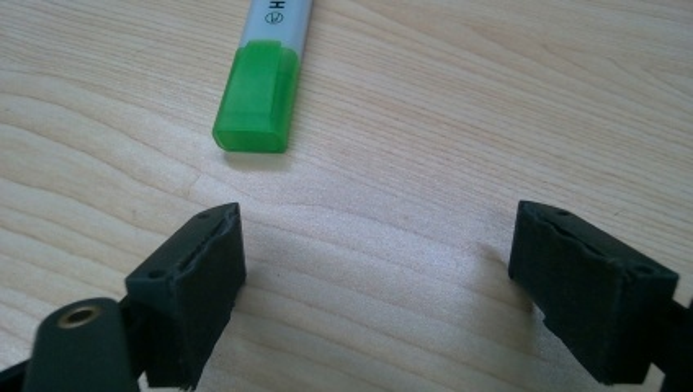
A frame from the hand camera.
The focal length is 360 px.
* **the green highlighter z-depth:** 11.8 centimetres
